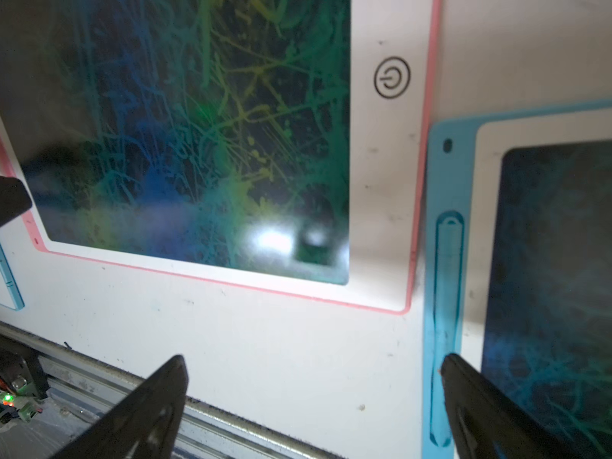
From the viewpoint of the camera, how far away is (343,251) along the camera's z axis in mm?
124

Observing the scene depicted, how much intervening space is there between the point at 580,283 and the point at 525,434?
6.8 cm

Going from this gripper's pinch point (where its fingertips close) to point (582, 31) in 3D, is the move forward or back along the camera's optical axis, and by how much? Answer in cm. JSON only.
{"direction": "back", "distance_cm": 1.8}

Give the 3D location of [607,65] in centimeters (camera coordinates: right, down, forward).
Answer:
(9.5, -4.8, 7.9)

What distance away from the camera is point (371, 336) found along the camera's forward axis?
135mm

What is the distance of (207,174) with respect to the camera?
134 mm

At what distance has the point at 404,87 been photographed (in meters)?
0.097

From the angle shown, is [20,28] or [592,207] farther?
[20,28]

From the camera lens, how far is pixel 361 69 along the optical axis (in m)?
0.099

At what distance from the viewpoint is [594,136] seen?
0.084 meters

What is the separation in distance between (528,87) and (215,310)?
0.180 metres

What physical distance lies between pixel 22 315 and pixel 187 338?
0.215 m

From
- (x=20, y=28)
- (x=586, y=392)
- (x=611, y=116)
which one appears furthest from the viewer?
(x=20, y=28)

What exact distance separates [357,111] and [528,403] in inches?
5.81

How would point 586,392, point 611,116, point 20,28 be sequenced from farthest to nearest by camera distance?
point 20,28 → point 586,392 → point 611,116

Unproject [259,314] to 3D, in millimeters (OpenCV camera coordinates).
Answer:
(-28, 47, 154)

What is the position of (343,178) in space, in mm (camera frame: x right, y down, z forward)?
(17, -21, 114)

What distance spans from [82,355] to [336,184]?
0.972 ft

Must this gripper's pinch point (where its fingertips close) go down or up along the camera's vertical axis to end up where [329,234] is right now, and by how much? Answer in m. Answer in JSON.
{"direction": "up", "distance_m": 0.047}

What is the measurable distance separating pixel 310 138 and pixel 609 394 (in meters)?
0.163

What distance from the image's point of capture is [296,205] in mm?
124

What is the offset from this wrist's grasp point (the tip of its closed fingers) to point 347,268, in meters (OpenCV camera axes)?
(0.019, -0.032, 0.030)

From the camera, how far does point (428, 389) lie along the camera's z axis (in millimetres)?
133

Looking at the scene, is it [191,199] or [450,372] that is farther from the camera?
[191,199]

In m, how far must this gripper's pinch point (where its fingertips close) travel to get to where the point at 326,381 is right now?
0.070

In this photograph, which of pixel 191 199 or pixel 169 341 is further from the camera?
pixel 169 341

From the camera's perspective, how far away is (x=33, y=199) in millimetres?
181
